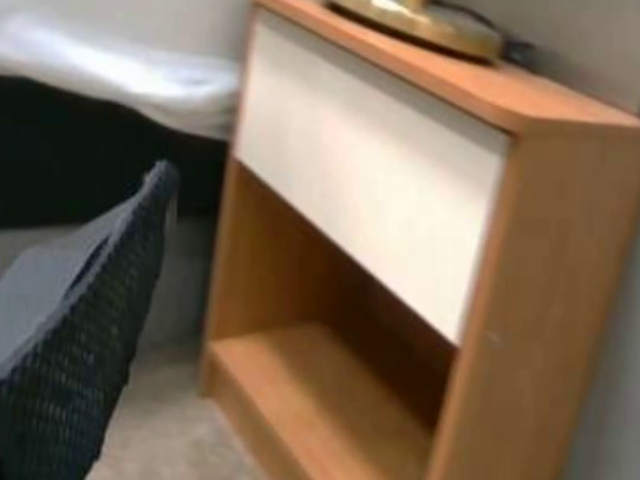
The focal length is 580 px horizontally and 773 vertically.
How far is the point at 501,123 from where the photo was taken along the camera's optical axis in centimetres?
39.9

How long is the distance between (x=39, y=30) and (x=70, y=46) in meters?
0.03

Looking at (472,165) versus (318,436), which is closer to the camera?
(472,165)

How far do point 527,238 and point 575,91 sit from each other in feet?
0.93

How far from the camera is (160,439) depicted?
64.0 centimetres

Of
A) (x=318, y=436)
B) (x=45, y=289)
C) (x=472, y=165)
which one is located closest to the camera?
(x=45, y=289)

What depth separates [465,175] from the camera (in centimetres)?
43.9

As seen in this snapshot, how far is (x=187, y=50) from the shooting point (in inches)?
25.26

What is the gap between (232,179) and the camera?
27.41 inches

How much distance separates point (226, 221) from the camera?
710mm

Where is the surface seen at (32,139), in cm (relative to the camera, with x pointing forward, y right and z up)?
(60.3, -28.5, 7.6)

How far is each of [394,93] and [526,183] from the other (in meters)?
0.13

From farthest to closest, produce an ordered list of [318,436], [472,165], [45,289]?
[318,436]
[472,165]
[45,289]

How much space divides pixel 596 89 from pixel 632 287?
175 millimetres

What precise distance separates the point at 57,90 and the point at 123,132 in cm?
7.7

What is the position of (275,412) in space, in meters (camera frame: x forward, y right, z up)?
(0.669, -0.048, -0.146)

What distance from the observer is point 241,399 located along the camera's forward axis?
69.0cm

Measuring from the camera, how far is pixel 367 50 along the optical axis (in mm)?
494

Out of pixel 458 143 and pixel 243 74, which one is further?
pixel 243 74

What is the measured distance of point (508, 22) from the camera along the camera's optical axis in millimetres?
717

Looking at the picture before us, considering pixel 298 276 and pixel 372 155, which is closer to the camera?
pixel 372 155

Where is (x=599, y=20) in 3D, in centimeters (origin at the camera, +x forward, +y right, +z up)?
(62.6, 32.3, 19.1)

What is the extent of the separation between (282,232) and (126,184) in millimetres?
195
